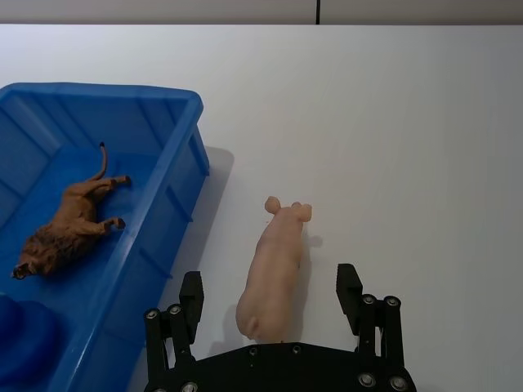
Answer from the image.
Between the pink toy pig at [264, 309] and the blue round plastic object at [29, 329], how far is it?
About 0.147 meters, straight-line.
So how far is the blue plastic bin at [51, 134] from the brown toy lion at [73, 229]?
About 0.126 meters, straight-line.
